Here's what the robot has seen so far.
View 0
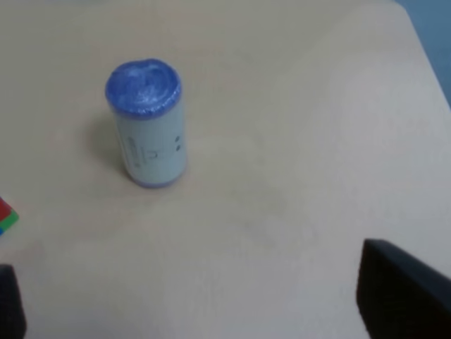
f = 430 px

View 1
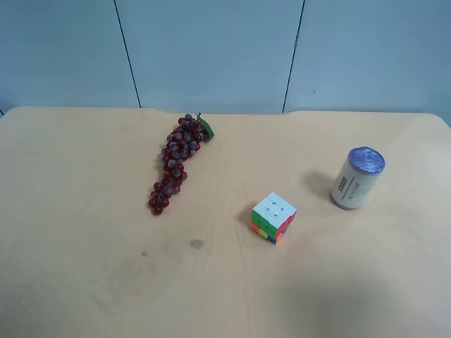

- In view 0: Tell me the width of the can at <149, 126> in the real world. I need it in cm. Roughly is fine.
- My estimate is 6 centimeters.
